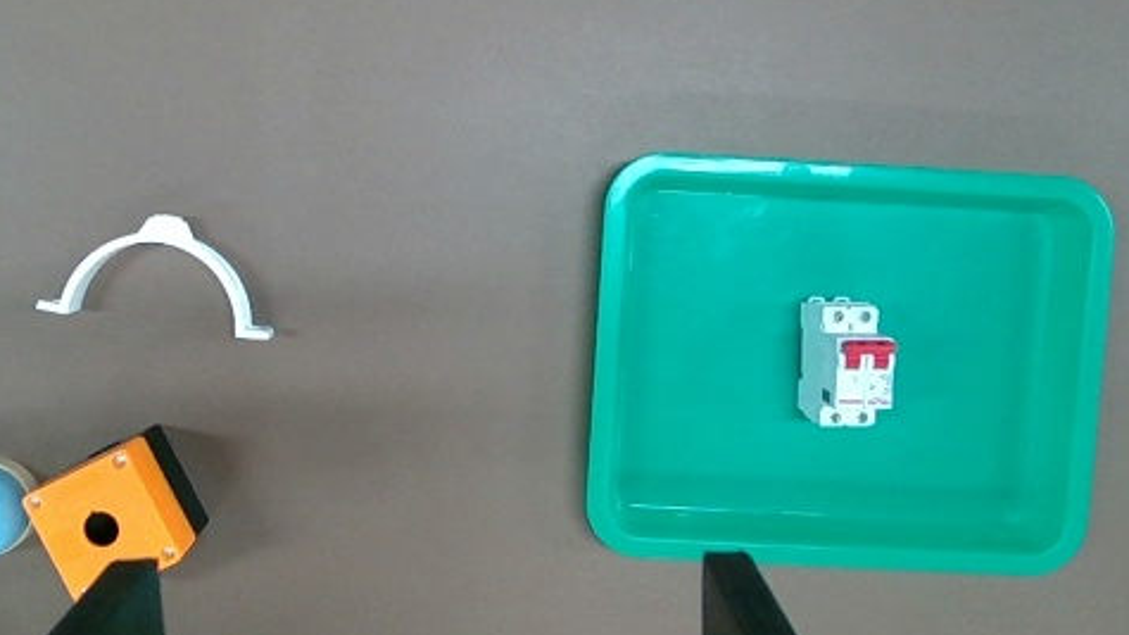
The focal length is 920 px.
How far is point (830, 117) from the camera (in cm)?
61.1
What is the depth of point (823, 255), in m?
0.616
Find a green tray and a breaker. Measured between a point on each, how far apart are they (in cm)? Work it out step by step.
Green tray: at (987, 267), depth ~ 61.7 cm
Breaker: at (844, 350), depth ~ 55.0 cm
Gap in the image plane ~ 13.2 cm
Depth gap = 61.7 - 55.0 = 6.7 cm
Distance = sqrt(gap in the image plane**2 + depth gap**2) = sqrt(13.2**2 + 6.7**2) = 14.8 cm
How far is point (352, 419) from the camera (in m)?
0.618
